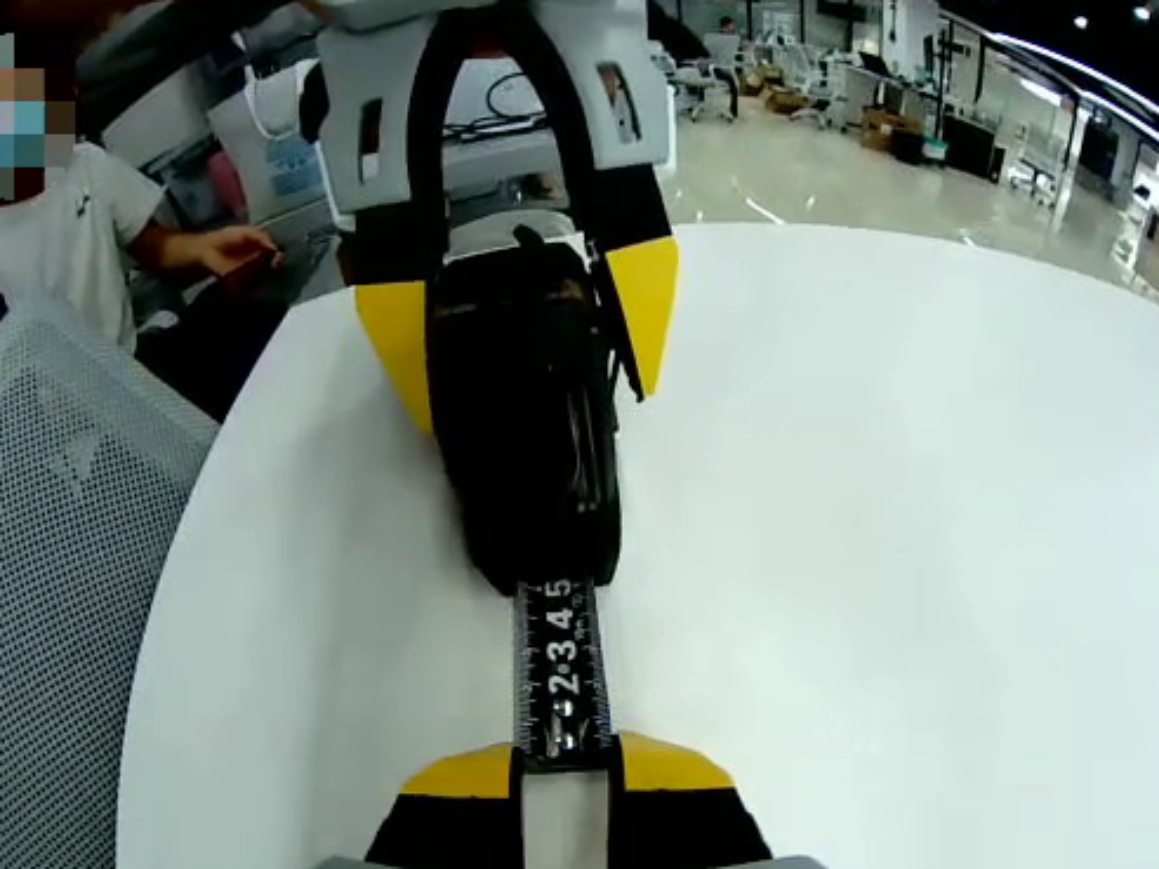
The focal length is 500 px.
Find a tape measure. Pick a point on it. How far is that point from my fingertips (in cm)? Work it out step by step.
Where the fingertips would meet: pixel (586, 737), depth ≈ 12.5 cm
Tape measure: pixel (561, 717), depth ≈ 12.0 cm
Forward = object depth - fingertip depth = 12.0 - 12.5 = -0.5 cm
Right of the fingertips ≈ -0.7 cm
Down from the fingertips ≈ -0.9 cm
Distance = √(forward² + right² + down²) = √((-0.5)² + (-0.7)² + (-0.9)²) = 1.2 cm
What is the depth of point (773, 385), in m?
0.195
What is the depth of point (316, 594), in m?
0.164
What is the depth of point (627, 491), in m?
0.173
